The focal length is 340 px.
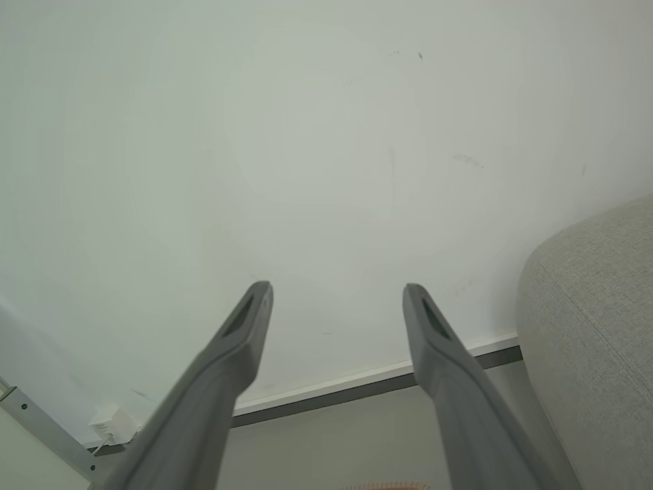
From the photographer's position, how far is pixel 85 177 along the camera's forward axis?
617 millimetres

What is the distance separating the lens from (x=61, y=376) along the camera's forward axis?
865 mm

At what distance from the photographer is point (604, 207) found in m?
0.514

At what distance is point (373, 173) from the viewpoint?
0.547 metres

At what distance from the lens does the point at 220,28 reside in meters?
0.494

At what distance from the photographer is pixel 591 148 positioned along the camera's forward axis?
48.3cm

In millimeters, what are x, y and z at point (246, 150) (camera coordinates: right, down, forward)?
(-132, -153, 559)

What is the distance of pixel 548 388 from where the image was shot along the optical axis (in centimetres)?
36.4

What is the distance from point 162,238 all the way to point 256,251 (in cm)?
18.4

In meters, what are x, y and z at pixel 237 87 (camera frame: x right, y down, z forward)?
(-0.136, -0.237, 0.523)

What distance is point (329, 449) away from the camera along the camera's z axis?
2.216ft

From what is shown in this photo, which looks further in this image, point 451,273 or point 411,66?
point 451,273

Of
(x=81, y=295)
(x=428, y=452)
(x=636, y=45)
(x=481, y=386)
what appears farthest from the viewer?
(x=81, y=295)

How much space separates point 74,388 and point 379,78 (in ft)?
3.500

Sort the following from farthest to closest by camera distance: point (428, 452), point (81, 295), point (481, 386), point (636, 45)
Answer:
point (81, 295) > point (428, 452) > point (636, 45) > point (481, 386)

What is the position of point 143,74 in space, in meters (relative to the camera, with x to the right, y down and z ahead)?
(-0.283, -0.262, 0.533)

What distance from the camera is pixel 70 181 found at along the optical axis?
0.625 m

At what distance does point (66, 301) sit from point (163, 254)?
0.992 ft

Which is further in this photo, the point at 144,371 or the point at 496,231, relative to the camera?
the point at 144,371

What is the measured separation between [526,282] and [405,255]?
214mm

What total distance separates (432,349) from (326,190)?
1.655 feet

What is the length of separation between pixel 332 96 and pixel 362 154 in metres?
0.096

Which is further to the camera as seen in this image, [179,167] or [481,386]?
[179,167]
